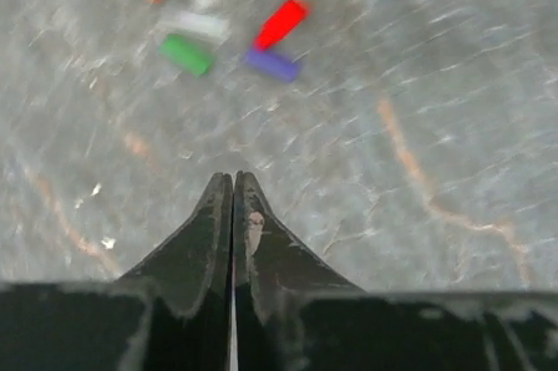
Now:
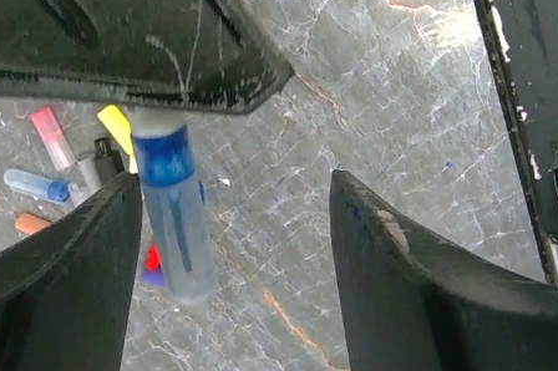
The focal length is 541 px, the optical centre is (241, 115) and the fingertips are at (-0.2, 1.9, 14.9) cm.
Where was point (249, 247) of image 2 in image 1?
[381, 43]
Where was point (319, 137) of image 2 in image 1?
out of view
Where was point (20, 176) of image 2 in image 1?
out of view
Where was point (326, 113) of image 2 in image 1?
out of view
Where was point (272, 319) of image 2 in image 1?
[379, 137]
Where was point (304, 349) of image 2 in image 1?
[406, 180]
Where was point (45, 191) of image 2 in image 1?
out of view
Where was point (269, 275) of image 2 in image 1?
[394, 83]
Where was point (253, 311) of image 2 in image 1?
[360, 125]
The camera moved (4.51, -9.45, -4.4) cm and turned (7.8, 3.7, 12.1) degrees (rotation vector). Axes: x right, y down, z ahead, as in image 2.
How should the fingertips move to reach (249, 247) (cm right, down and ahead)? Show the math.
Match in image 1: (381, 43)
Lens distortion: small
Without the rotation = (381, 43) rotated by (-7.8, -3.7, -12.1) degrees = (333, 94)
Parallax in y = 94 − 247 = -153 px
Pixels from centre = 94 − 115 = -21 px
Depth = (focal length × move down − pixels from centre × move ahead) ÷ parallax = (541 × (-9.45) − (-21) × (-4.4)) ÷ (-153) = (-5112.45 − 92.4) ÷ (-153) = -5204.85 ÷ (-153) = 34.0 cm
Right of the camera = (x − centre x) × depth ÷ focal length = (249 − 241) × 34.0 ÷ 541 = 0.5 cm
Down from the camera = (y − centre y) × depth ÷ focal length = (247 − 115) × 34.0 ÷ 541 = 8.3 cm
From the fingertips = (right, down, depth) − fingertips = (0.5, 8.3, 34.0) − (-0.2, 1.9, 14.9) = (0.7, 6.4, 19.1) cm
Would closing now pinch that exact spot? no
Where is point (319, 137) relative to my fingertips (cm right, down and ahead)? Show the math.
Match in image 1: out of view, so can't triangulate
Depth by eye ≈ 30.9 cm
Right of the camera = (x − centre x) × depth ÷ focal length = (319 − 241) × 30.9 ÷ 541 = 4.5 cm
Down from the camera = (y − centre y) × depth ÷ focal length = (137 − 115) × 30.9 ÷ 541 = 1.3 cm
From the fingertips = (right, down, depth) − fingertips = (4.5, 1.3, 30.9) − (-0.2, 1.9, 14.9) = (4.7, -0.6, 16.0) cm
Would closing now pinch that exact spot? no
